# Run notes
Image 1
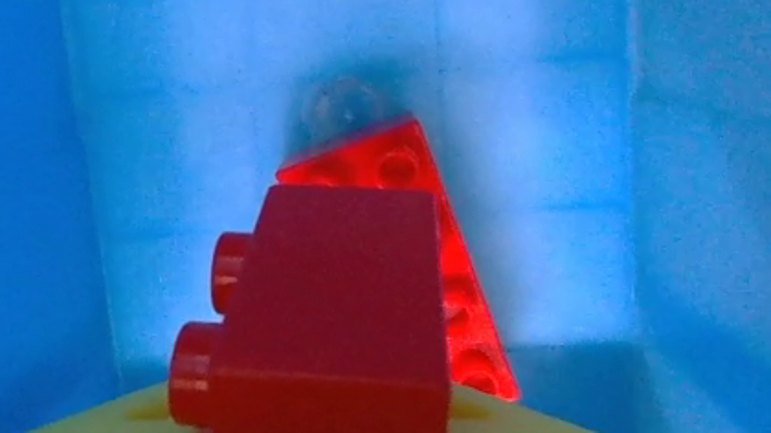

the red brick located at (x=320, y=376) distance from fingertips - 3.7 centimeters
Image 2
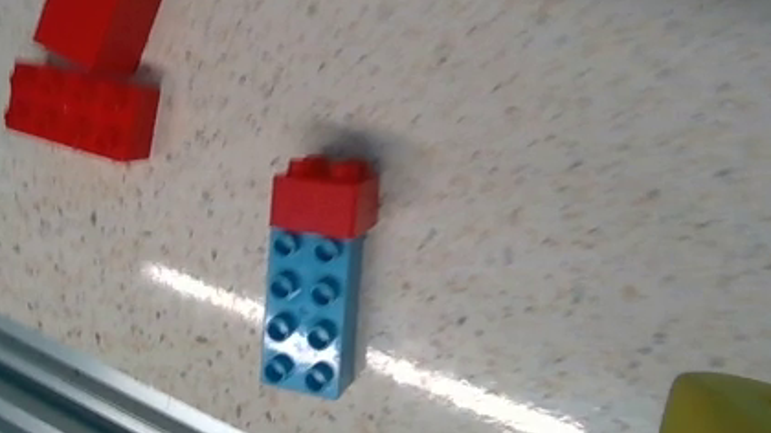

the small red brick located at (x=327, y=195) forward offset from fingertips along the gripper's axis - 14.6 centimeters
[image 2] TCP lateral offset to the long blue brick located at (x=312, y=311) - right: 0.5 centimeters
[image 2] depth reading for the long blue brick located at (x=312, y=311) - 26.5 centimeters
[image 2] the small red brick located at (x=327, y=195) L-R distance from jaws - right: 0.9 centimeters
